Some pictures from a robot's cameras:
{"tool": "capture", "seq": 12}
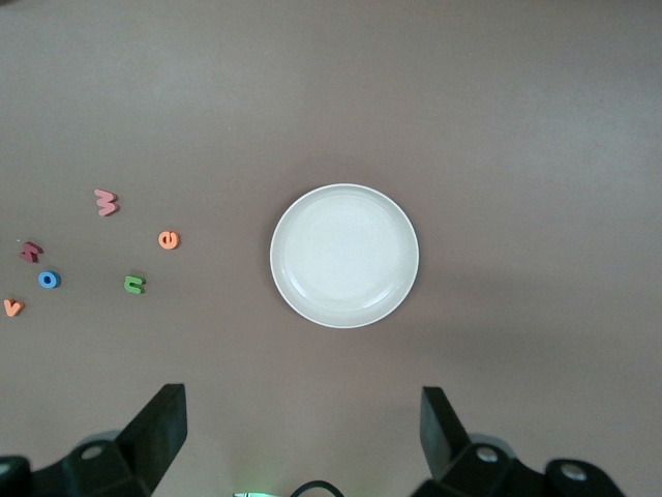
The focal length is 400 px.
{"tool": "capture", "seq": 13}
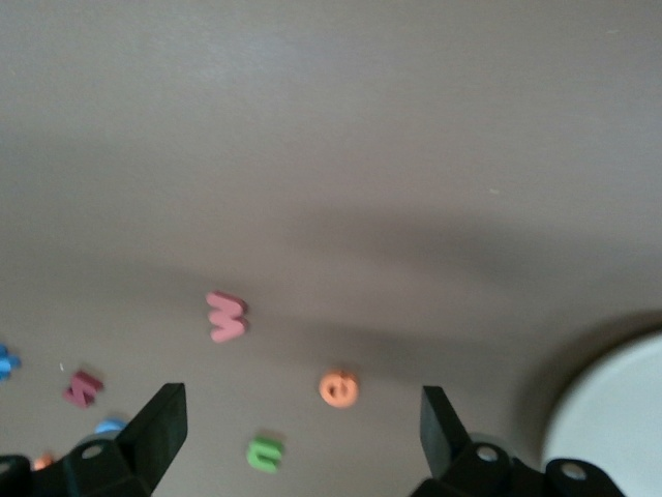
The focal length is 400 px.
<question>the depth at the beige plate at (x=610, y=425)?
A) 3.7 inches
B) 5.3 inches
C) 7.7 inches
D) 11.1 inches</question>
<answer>D) 11.1 inches</answer>
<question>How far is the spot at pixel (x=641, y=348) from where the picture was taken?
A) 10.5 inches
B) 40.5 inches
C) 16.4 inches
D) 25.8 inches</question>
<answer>A) 10.5 inches</answer>
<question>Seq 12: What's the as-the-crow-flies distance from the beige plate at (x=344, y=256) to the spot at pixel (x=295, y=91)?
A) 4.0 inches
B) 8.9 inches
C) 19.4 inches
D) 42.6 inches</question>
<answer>B) 8.9 inches</answer>
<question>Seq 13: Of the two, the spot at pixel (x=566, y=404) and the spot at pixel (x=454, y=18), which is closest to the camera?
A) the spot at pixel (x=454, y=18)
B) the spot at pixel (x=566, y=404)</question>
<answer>A) the spot at pixel (x=454, y=18)</answer>
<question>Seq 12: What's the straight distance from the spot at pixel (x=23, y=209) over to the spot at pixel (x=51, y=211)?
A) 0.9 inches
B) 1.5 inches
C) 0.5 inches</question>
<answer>B) 1.5 inches</answer>
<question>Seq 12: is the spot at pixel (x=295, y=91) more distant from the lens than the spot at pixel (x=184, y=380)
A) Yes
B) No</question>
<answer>B) No</answer>
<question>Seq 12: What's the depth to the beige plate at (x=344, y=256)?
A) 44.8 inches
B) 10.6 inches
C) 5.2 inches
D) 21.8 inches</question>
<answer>D) 21.8 inches</answer>
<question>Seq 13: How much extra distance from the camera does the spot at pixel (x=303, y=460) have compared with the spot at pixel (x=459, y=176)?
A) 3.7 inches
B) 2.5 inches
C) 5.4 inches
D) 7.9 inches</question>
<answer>B) 2.5 inches</answer>
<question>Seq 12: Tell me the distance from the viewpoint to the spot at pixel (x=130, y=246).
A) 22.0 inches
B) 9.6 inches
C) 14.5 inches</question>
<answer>A) 22.0 inches</answer>
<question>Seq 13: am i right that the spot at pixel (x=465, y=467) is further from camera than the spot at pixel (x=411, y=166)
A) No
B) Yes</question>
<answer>A) No</answer>
